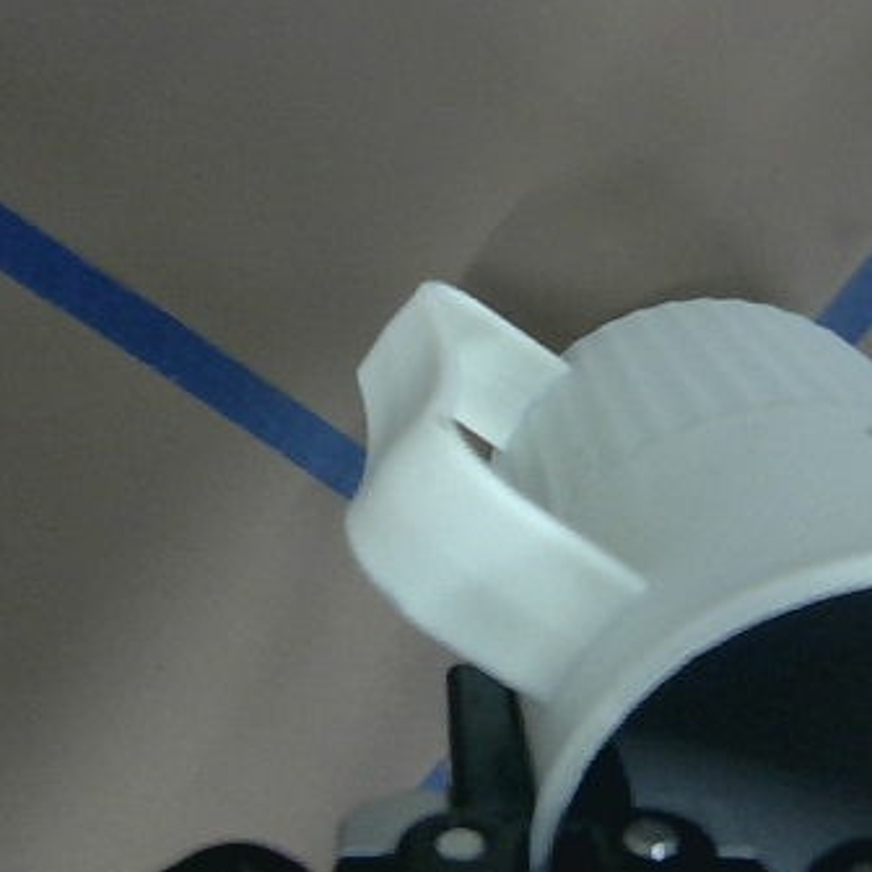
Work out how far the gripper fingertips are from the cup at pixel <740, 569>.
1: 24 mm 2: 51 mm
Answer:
2
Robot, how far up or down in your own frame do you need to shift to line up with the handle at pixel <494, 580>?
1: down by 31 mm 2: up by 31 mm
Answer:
2
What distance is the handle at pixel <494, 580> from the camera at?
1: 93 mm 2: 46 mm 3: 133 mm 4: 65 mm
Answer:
3
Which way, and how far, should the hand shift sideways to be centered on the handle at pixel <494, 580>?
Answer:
Left by 4 mm
